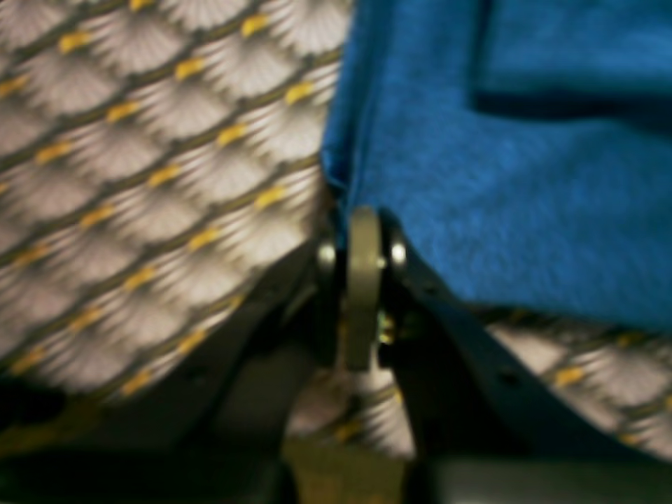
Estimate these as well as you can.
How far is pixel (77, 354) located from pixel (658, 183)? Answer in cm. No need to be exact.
Around 22 cm, point to point.

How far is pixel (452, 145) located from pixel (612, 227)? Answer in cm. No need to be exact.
Around 6 cm, point to point.

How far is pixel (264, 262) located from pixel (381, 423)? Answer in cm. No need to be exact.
Around 7 cm, point to point.

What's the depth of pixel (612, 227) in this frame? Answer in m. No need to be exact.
Roughly 0.13 m.

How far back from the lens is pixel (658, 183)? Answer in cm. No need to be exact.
13 cm, roughly.

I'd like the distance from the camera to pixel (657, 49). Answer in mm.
Maybe 123 mm.

